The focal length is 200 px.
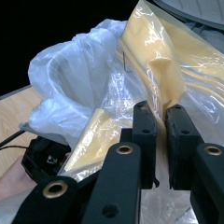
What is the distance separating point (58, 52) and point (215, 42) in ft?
0.642

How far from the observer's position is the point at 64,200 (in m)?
0.056

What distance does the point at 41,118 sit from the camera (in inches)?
7.35

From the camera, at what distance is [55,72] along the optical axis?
9.41 inches

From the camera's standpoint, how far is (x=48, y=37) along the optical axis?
0.954 meters

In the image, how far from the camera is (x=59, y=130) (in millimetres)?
177

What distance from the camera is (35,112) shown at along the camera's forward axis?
20.4 cm

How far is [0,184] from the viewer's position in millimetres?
360

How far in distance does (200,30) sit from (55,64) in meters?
0.187

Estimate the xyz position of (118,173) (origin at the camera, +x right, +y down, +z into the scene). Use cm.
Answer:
(0.2, 1.8, 6.1)

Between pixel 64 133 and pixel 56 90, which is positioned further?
pixel 56 90

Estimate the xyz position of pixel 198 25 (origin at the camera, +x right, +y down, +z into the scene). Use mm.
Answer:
(116, -116, 258)

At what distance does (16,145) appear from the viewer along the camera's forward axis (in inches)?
19.08

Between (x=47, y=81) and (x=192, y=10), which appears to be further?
(x=192, y=10)

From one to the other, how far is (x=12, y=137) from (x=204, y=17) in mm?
325

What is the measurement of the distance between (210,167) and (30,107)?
57.7cm

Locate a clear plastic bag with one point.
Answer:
(203, 88)

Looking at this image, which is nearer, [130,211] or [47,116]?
[130,211]
